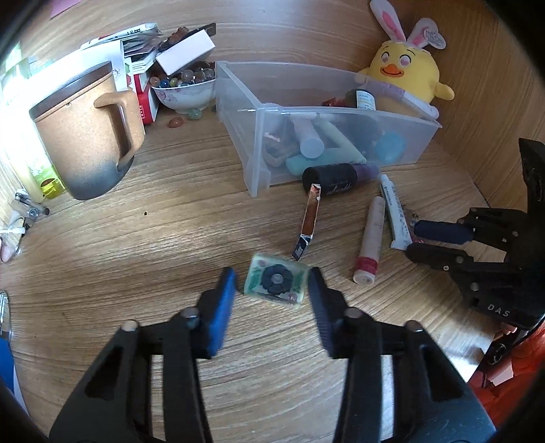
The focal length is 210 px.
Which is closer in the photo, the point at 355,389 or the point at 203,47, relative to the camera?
the point at 355,389

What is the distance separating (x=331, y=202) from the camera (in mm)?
177

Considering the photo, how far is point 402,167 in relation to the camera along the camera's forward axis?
231 millimetres

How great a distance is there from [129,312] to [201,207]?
3.79 inches

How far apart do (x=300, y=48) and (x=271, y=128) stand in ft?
0.985

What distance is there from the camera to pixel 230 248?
140mm

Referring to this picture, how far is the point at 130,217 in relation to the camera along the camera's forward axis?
14.4 centimetres

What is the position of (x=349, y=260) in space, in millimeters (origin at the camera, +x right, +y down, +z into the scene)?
(56, 29, 144)

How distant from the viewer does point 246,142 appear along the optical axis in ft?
0.493

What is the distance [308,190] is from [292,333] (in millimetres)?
113

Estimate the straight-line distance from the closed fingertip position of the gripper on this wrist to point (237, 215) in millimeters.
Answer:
54

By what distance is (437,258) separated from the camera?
4.77 inches

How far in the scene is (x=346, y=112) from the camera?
132mm

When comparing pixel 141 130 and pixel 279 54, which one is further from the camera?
pixel 279 54

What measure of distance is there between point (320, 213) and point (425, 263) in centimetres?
9.9

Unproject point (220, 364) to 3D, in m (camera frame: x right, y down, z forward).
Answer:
(-0.029, 0.080, 0.095)

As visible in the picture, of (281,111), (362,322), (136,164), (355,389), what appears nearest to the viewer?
(355,389)

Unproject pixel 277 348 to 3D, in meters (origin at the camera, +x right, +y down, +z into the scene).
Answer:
(0.003, 0.073, 0.104)

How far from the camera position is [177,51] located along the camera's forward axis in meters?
0.174

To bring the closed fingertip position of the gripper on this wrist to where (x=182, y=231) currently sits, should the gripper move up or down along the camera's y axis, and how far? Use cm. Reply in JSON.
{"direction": "up", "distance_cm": 2.7}

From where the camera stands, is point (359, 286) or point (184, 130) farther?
point (184, 130)

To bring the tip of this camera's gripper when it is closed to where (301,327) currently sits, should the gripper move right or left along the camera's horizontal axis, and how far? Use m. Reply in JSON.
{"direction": "right", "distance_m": 0.018}

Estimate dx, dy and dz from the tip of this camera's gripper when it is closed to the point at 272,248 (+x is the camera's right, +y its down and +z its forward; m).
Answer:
(0.000, -0.015, 0.013)

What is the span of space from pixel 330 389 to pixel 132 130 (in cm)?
21.8

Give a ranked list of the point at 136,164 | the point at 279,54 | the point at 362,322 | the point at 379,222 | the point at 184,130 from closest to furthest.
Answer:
1. the point at 362,322
2. the point at 379,222
3. the point at 136,164
4. the point at 184,130
5. the point at 279,54

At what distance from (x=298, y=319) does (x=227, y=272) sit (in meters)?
0.051

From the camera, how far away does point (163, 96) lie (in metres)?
0.205
